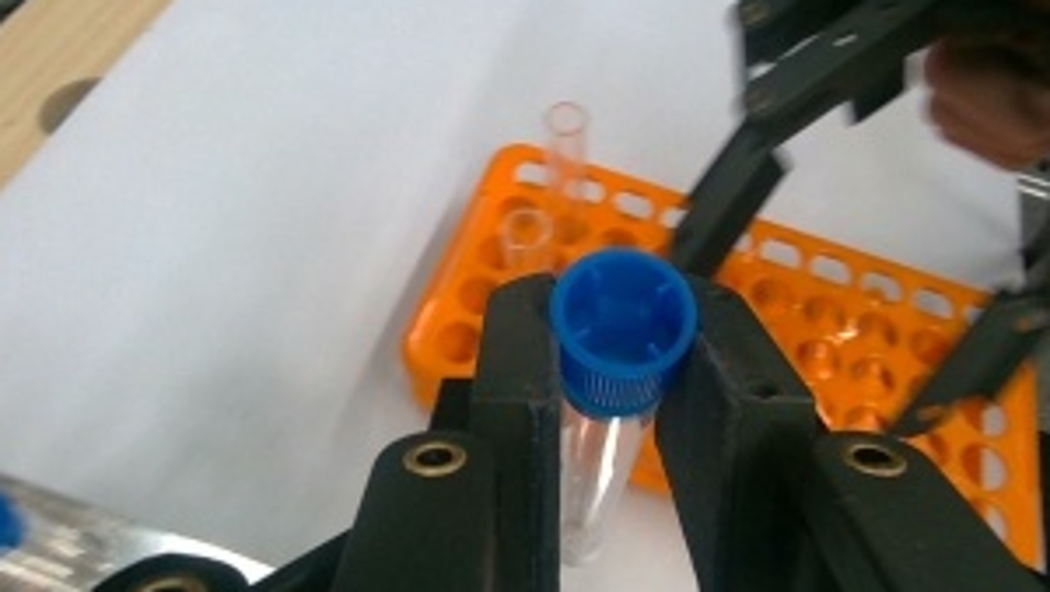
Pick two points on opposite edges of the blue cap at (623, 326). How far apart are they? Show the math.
Real span ≈ 2.0 cm
Endpoints: (623, 250), (623, 415)
Span in pixels = 415 − 250 = 165 px
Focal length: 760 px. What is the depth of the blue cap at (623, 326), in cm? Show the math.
Depth = focal length × real span ÷ span in pixels = 760 × 2.0 ÷ 165 = 9.2 cm
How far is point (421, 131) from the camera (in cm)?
40.8
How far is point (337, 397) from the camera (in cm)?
32.5
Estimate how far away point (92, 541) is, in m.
0.22
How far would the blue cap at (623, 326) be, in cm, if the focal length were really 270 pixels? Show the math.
Depth = focal length × real span ÷ span in pixels = 270 × 2.0 ÷ 165 = 3.3 cm
